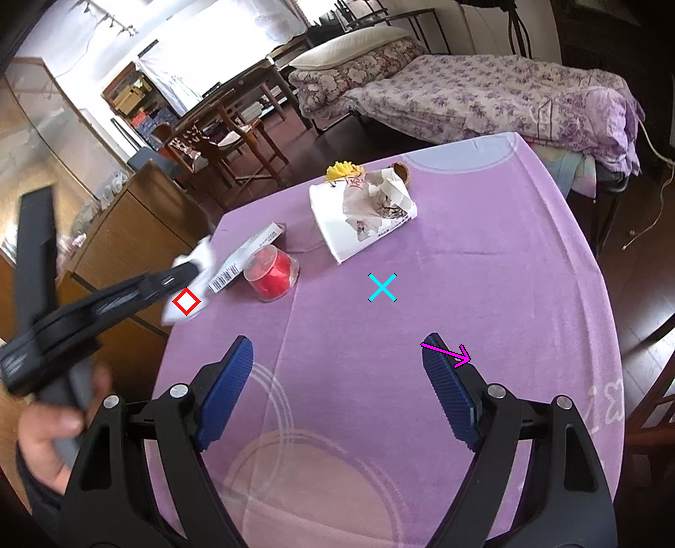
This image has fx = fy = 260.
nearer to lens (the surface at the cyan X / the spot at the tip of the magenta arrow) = spot at the tip of the magenta arrow
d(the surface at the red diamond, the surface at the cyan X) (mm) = 156
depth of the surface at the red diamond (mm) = 176
